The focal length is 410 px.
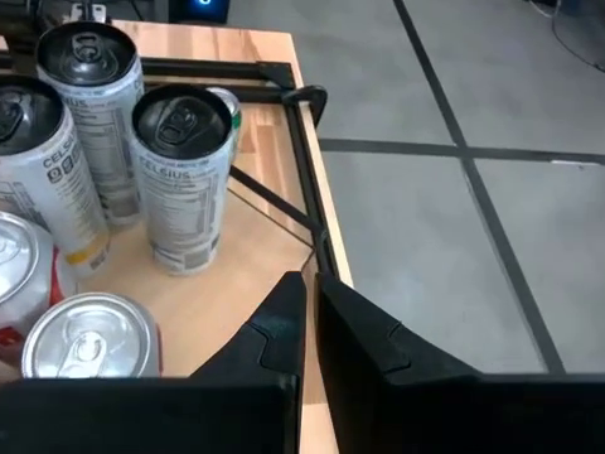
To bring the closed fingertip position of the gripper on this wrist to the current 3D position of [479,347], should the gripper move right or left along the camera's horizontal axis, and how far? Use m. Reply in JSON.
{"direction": "right", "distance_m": 0.598}

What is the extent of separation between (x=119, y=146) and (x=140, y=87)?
0.040 meters

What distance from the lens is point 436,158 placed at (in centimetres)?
184.8

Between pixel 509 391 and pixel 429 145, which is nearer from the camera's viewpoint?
pixel 509 391

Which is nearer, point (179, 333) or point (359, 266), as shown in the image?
point (179, 333)

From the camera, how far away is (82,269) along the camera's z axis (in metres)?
0.295

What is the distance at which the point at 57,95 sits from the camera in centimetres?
20.3

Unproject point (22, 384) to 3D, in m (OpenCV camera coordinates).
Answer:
(-0.025, 0.014, 0.035)

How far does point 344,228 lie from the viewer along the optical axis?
5.090 ft

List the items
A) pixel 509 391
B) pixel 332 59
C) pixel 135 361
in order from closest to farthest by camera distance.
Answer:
pixel 509 391, pixel 135 361, pixel 332 59

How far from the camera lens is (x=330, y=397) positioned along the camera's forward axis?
0.292ft

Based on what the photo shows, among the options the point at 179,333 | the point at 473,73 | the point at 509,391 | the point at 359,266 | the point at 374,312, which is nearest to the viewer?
the point at 509,391

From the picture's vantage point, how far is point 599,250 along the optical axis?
1.778 metres

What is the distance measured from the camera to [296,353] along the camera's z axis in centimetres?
6.6

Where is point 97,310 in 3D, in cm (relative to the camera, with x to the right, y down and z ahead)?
(-9.8, 4.0, 18.9)

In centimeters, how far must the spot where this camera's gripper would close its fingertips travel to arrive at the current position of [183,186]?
13.4

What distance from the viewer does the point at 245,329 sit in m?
0.073

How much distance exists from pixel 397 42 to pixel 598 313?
1.590 metres

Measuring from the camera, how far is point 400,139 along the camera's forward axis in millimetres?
1859

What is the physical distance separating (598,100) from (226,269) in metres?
2.731

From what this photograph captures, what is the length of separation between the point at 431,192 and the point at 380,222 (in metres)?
0.301

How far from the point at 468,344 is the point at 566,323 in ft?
1.425

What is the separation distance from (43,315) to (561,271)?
1.887m

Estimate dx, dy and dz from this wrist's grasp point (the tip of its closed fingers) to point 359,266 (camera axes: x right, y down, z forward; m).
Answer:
(0.199, 0.124, 1.375)

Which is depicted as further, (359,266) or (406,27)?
(406,27)

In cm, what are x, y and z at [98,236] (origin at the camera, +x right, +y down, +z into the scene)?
(-14.7, 0.7, 28.6)

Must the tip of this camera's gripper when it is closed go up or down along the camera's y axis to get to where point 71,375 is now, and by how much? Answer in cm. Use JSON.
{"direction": "down", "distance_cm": 4.7}
